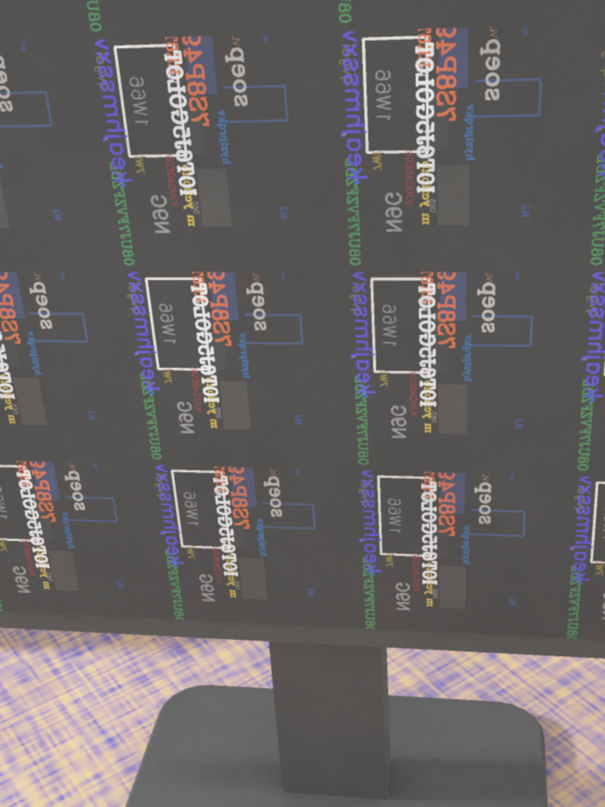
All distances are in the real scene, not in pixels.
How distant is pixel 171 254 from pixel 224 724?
1.027 ft

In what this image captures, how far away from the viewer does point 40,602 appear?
0.559 m

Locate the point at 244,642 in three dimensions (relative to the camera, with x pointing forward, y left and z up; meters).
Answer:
(0.734, 0.037, -0.152)

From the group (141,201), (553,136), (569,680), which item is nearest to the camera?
(553,136)

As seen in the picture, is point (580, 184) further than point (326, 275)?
No

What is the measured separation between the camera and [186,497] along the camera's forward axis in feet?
1.692

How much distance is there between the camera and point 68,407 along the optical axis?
1.645 feet

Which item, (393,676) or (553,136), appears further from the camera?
(393,676)

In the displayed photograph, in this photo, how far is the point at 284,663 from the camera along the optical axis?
568 mm

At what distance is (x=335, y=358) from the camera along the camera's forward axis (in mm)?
471

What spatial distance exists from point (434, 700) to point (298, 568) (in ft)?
0.609

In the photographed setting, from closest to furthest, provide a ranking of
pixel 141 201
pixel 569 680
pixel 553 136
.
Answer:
pixel 553 136
pixel 141 201
pixel 569 680

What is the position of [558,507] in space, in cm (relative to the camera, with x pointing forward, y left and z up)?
(49.0, -10.8, -4.4)

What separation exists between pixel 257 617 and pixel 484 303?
0.628ft

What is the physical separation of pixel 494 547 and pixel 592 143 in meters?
0.181

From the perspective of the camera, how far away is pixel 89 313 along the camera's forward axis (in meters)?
0.478

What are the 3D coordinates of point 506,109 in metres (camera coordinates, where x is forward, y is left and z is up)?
(0.412, -0.073, 0.105)

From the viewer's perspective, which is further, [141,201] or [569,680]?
[569,680]

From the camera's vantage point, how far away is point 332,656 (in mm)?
561

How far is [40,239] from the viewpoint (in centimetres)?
46.5

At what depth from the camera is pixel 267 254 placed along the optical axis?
453 millimetres

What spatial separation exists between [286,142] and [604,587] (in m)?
0.238

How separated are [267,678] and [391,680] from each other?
0.247ft
